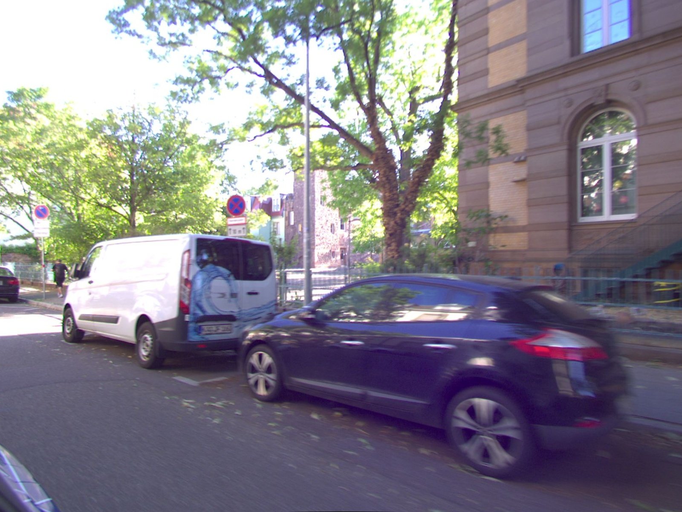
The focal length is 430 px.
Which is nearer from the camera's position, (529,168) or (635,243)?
(635,243)

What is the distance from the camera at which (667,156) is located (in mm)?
10157

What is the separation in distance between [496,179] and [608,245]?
391cm

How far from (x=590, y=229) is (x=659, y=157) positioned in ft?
7.55

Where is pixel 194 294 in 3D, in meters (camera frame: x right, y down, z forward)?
(-2.02, 0.51, 5.87)

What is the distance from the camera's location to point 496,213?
13825 millimetres

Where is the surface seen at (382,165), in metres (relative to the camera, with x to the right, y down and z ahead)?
(1.07, -2.28, 10.98)

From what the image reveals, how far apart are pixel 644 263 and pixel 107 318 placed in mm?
11879

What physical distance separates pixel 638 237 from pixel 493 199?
14.0ft

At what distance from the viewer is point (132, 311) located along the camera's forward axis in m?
6.56

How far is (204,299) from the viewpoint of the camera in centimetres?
595

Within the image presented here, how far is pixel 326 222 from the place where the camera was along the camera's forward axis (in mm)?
52062

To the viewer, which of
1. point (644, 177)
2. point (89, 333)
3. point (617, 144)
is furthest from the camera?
point (617, 144)

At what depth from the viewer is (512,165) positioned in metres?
13.4

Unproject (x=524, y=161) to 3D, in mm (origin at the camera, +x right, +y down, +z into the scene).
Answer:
(5669, -2833, 13115)

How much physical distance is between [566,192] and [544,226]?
1.07 m

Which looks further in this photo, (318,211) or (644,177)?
(318,211)

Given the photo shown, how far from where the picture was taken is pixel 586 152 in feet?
40.6

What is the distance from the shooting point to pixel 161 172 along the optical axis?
60.3 ft

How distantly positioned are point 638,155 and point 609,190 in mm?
1066

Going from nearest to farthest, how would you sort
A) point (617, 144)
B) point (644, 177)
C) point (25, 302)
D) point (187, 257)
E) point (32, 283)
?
1. point (187, 257)
2. point (644, 177)
3. point (617, 144)
4. point (25, 302)
5. point (32, 283)

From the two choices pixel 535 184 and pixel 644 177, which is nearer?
pixel 644 177

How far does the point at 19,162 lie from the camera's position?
866 inches
